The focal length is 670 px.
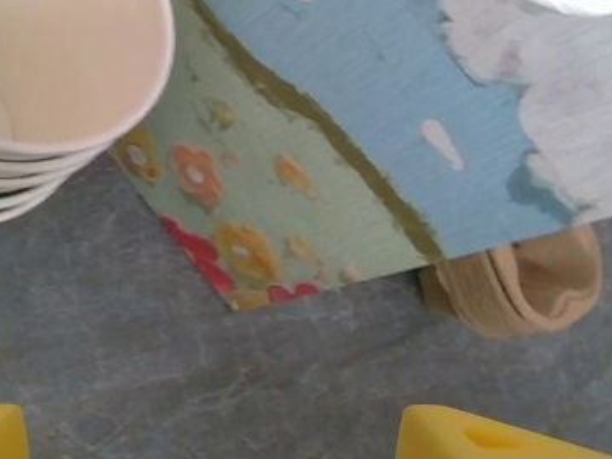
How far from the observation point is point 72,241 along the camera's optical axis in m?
0.32

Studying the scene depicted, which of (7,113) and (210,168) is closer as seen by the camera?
(7,113)

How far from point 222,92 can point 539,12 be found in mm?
123

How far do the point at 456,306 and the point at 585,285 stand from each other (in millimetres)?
86

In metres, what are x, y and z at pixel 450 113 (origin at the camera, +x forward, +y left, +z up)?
(0.221, -0.045, 0.037)

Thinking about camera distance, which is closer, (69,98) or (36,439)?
(69,98)

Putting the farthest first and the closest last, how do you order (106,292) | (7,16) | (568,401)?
(568,401) > (106,292) > (7,16)

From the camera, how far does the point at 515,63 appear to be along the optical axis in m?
0.20

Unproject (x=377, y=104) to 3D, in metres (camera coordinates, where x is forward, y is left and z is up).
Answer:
(0.232, -0.024, 0.043)

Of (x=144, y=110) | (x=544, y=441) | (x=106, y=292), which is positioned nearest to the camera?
(x=544, y=441)

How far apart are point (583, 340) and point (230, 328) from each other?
33.1cm

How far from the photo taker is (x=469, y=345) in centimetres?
48.8

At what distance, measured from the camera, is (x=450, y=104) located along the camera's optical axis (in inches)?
8.63

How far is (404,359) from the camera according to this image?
44.6 cm

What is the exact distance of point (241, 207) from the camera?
0.31 meters

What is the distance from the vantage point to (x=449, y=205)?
24.6 cm

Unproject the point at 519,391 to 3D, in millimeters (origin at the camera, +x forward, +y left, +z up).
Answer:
(509, -148, -114)

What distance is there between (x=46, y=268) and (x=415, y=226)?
0.570 ft

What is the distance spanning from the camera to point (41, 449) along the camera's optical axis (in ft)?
0.96

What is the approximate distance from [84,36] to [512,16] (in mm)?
126

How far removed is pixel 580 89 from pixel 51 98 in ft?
0.55

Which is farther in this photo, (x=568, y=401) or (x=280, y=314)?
(x=568, y=401)

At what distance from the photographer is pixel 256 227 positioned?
31.2 cm
